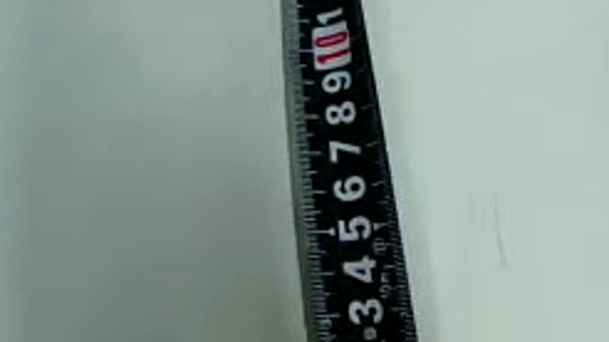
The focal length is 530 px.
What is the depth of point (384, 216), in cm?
12.9
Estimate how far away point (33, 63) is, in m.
0.156
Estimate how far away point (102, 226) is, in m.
0.141
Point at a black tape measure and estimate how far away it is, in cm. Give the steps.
Pixel: (350, 231)
Endpoints: (291, 124), (379, 110)
Size in the image = √((379 - 291)² + (124 - 110)²) = 89 px
True size ≈ 2.3 cm
Depth = focal length × true size / size in the image = 530 × 2.3 / 89 = 13.7 cm
